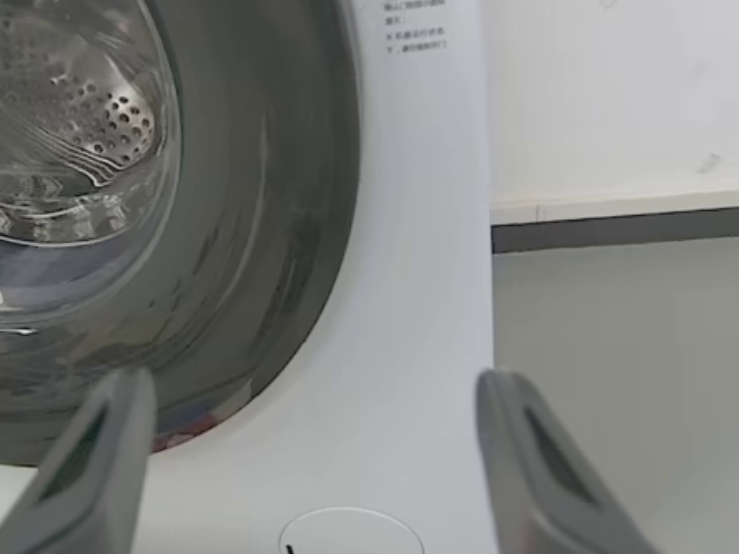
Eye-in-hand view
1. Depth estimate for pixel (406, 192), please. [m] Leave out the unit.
0.458
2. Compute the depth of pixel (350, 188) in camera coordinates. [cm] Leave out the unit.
40.5
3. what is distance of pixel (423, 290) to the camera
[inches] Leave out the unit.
19.3
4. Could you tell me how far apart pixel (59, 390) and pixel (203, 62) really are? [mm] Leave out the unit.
235
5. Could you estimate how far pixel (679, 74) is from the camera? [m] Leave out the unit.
1.014
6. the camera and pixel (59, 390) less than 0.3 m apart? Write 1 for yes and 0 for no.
0
